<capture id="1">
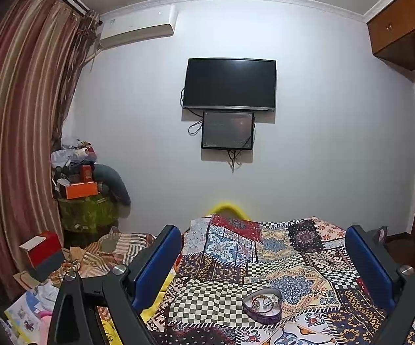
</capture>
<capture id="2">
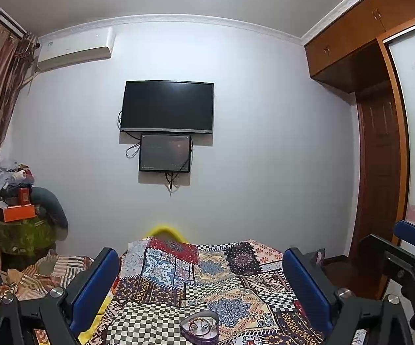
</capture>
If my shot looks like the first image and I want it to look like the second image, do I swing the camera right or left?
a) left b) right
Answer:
b
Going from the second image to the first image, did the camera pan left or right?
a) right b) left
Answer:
b
